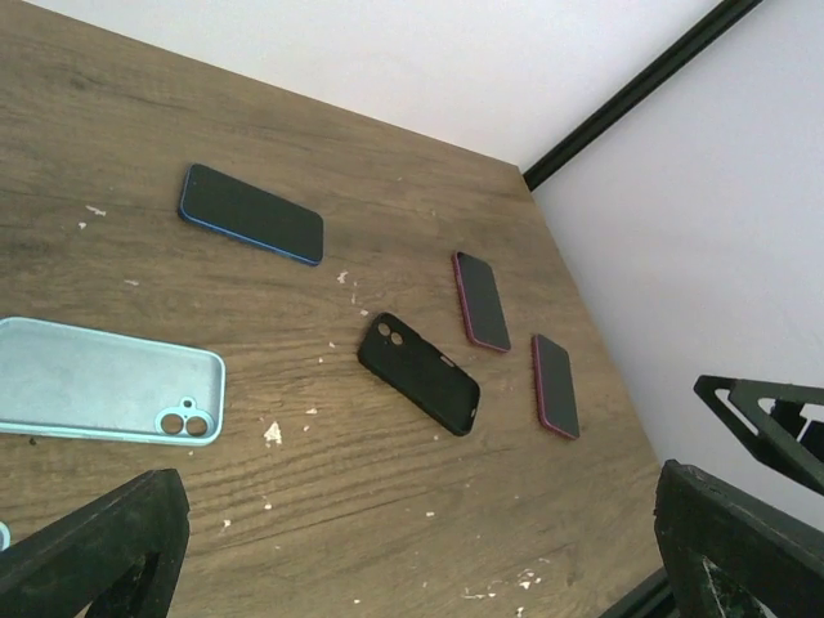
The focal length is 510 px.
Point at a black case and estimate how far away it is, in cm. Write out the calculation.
Location: (421, 374)
Endpoints: (367, 332), (475, 414)
Apparent size = √((475 - 367)² + (414 - 332)²) = 136 px
True size ≈ 15.3 cm
Depth = focal length · true size / apparent size = 510 · 15.3 / 136 = 57.4 cm
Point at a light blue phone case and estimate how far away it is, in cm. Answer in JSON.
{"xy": [72, 380], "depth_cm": 34.3}
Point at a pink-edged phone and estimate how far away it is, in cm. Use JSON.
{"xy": [554, 372], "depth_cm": 70.3}
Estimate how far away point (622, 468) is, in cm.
70.7
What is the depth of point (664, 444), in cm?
82.0
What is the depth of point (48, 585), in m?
0.06
